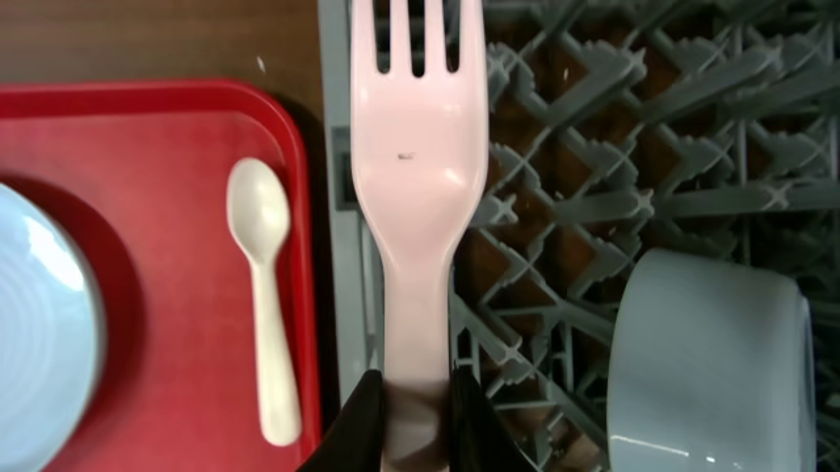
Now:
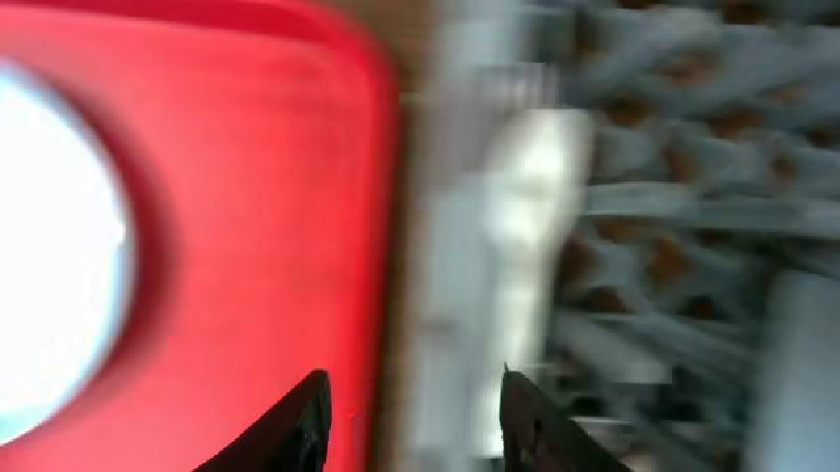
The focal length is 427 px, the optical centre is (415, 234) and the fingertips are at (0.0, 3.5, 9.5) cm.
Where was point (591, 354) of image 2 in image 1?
[483, 345]
